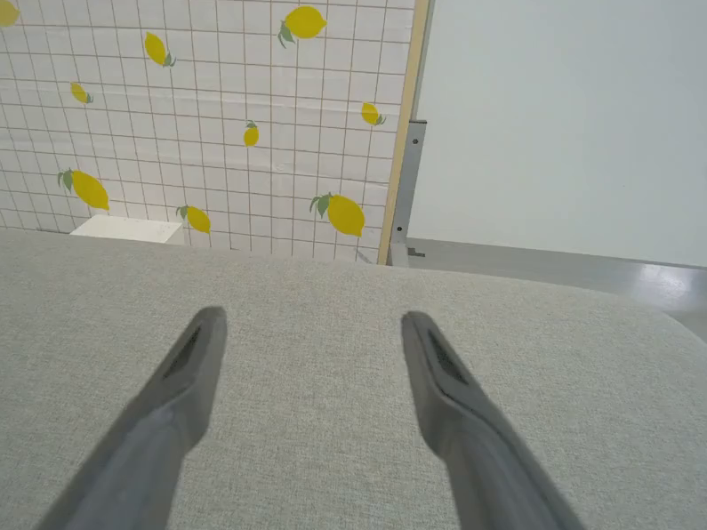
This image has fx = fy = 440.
In this photo, of the surface at (50, 388) and the surface at (189, 304), the one closer to the camera is the surface at (50, 388).
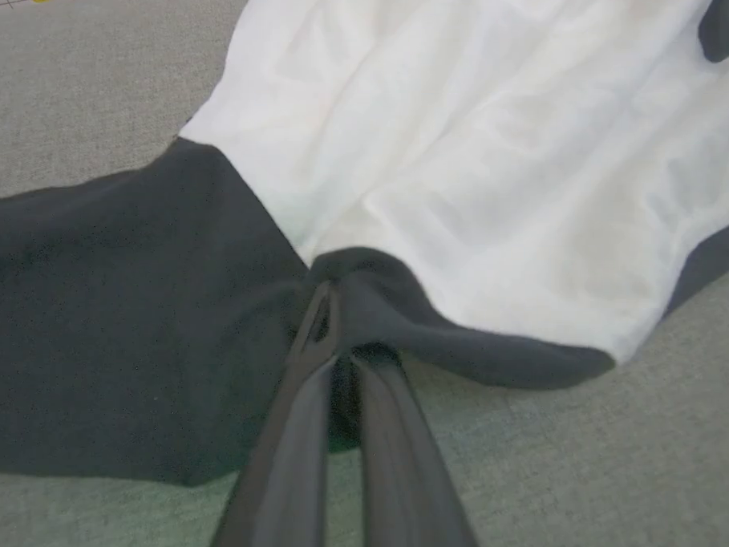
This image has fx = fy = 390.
In this photo, of the surface at (710, 399) and the surface at (378, 100), the one closer to the camera is the surface at (710, 399).
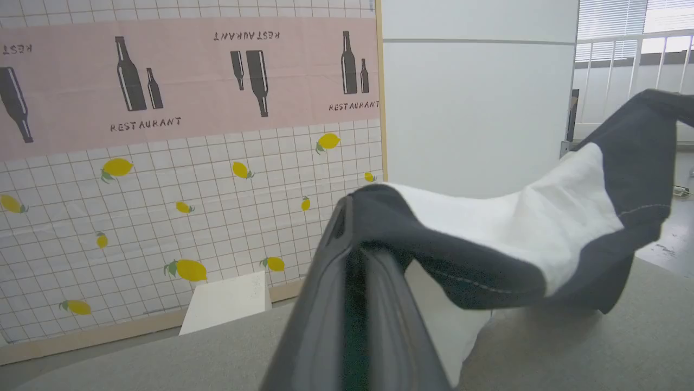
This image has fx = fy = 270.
In this photo, of the surface at (268, 19) and the surface at (562, 71), the one closer to the camera is the surface at (268, 19).
